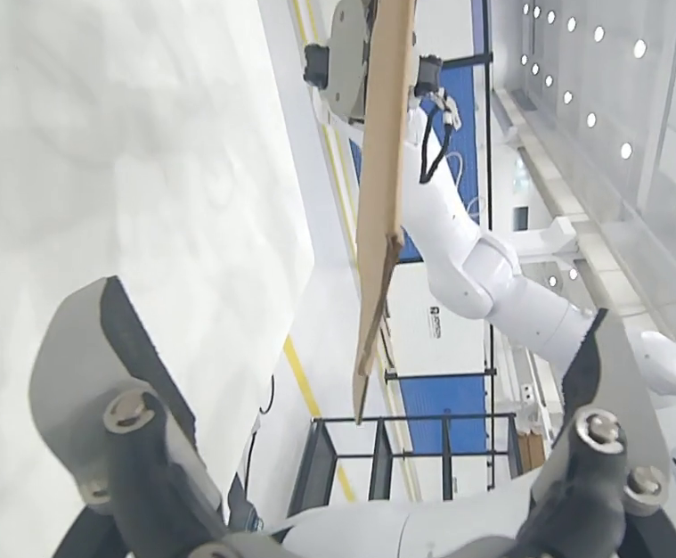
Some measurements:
From the look of it, the worktop @ (8, 83) is 24.5 centimeters from the camera.
The scene depth at pixel (321, 12) is 276.3 centimeters.
The estimated depth of pixel (45, 54) from the camera is 27.0 centimeters.
